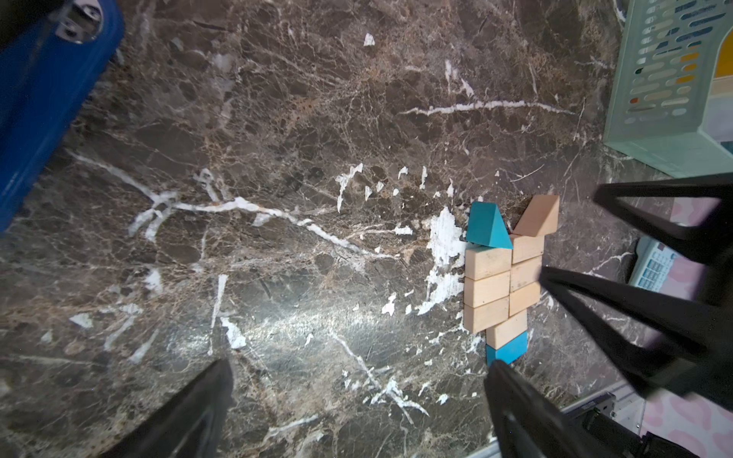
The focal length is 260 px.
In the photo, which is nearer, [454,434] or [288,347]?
[288,347]

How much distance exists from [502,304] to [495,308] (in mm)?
13

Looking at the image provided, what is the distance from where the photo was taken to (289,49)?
18.0 cm

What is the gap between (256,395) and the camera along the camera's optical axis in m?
0.20

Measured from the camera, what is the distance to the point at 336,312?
0.22 metres

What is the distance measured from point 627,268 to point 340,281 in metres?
0.58

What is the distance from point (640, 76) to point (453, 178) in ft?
1.09

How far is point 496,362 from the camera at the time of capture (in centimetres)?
9.1

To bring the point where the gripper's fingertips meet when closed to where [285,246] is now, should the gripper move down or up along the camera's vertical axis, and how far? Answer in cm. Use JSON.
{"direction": "up", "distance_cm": 3.8}

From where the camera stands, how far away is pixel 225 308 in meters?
0.18

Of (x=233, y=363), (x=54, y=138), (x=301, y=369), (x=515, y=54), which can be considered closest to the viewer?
(x=54, y=138)

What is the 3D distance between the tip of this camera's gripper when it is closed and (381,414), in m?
0.21

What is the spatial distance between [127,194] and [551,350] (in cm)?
53.6

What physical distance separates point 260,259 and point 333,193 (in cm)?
7.3

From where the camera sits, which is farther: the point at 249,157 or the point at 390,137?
the point at 390,137

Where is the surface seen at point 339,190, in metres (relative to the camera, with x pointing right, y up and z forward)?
(-0.015, 0.029, 0.210)

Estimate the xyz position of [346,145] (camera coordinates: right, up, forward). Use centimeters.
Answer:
(-0.9, 6.3, 20.7)

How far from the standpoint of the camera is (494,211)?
0.26 metres

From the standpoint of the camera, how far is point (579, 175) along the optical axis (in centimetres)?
36.2

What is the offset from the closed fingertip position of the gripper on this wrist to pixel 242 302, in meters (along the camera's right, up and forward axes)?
(-0.085, 0.000, 0.093)

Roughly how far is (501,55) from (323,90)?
0.670 feet

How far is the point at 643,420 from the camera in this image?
0.63 m

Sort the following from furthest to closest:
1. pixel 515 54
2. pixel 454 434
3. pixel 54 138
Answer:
pixel 454 434 → pixel 515 54 → pixel 54 138

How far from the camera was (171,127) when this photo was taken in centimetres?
15.7

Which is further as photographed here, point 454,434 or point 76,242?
point 454,434

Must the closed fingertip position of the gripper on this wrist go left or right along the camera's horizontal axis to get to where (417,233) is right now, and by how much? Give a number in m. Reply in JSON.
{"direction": "right", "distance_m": 0.057}

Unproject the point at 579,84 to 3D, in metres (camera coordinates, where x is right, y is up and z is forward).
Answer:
(0.288, 0.176, 0.332)
